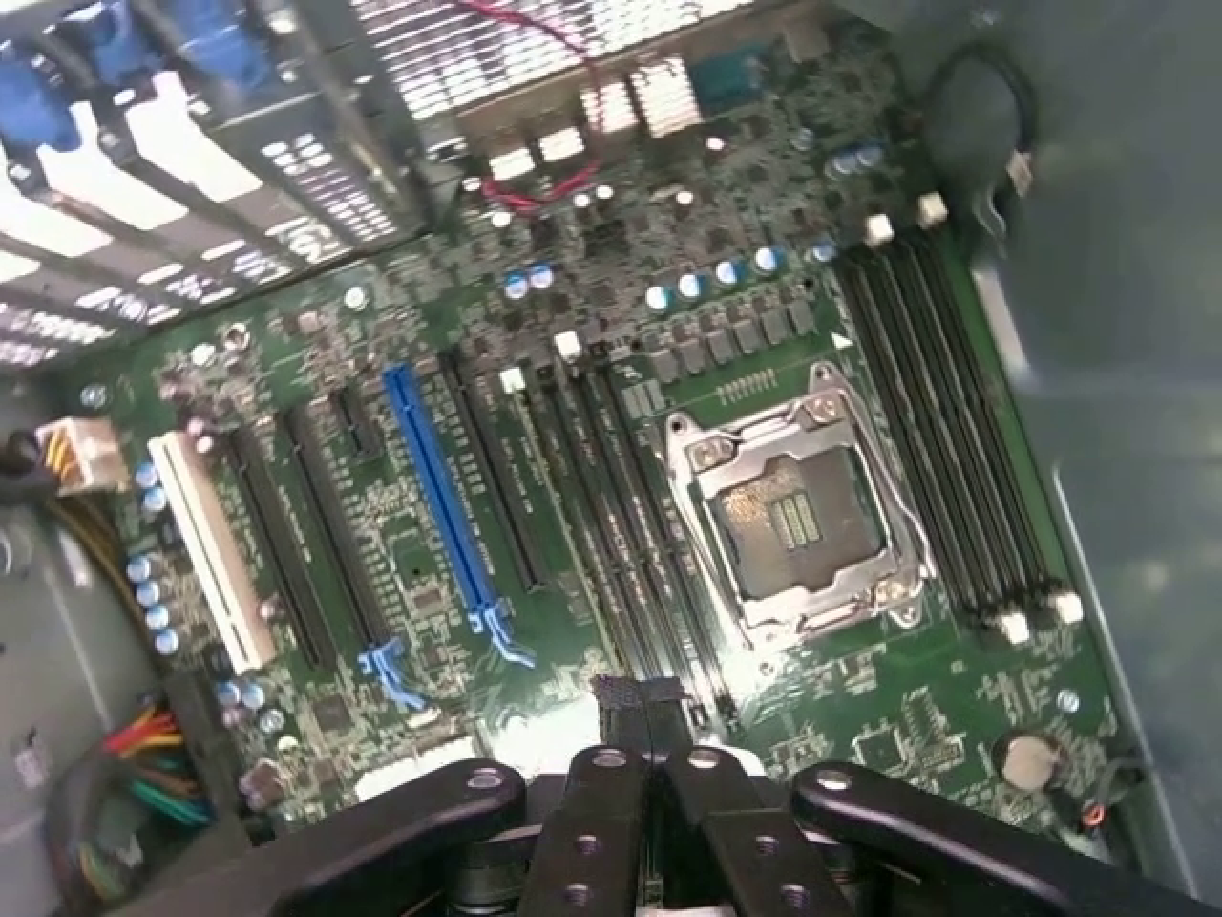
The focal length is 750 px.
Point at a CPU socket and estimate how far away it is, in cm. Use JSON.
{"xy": [808, 539], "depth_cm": 27.1}
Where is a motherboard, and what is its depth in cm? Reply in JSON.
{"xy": [676, 425], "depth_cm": 27.3}
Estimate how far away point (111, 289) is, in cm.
22.1
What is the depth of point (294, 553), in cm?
26.9
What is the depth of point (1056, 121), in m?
0.21
